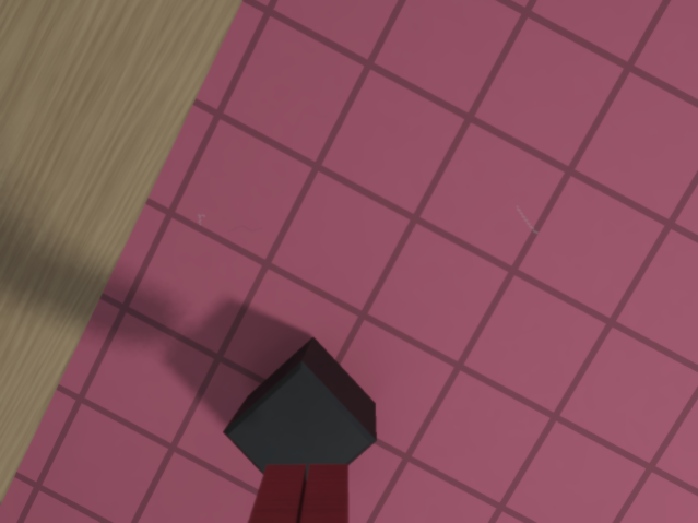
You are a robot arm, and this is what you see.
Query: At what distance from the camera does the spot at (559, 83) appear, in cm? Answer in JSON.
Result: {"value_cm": 15.8}
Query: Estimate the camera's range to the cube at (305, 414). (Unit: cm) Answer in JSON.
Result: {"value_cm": 13.8}
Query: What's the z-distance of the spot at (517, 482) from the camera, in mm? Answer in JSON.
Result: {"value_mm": 171}
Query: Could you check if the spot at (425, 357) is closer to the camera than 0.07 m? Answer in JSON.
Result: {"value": false}
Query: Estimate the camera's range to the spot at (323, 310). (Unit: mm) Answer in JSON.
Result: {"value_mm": 168}
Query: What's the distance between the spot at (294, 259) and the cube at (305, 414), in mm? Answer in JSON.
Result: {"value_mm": 54}
